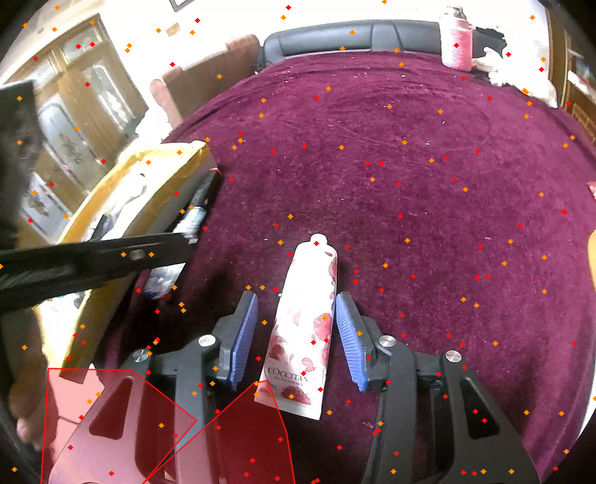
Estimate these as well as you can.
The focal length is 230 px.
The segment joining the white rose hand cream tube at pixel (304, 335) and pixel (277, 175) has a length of 151 mm.
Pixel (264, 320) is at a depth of 130 mm.
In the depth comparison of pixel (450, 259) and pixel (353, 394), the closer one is pixel (353, 394).
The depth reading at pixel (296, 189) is 189 mm.
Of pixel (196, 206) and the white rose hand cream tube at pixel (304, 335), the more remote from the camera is pixel (196, 206).
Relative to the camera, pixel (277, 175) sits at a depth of 208 mm.
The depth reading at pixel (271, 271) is 149 mm.
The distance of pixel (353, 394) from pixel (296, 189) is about 156 mm.
